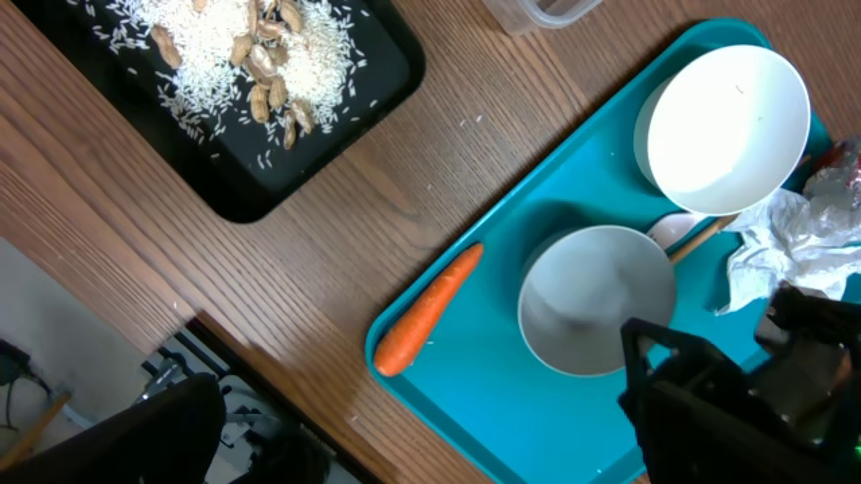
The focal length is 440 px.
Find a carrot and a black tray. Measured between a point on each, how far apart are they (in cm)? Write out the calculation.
Carrot: at (401, 343), depth ≈ 35.9 cm
Black tray: at (244, 188), depth ≈ 34.3 cm
Gap across the image ≈ 17.5 cm
Depth gap = 35.9 - 34.3 = 1.6 cm
Distance = sqrt(gap across the image^2 + depth gap^2) = sqrt(17.5^2 + 1.6^2) = 17.6 cm
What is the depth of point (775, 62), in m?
0.30
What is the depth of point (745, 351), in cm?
41.4
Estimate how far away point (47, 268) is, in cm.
35.2
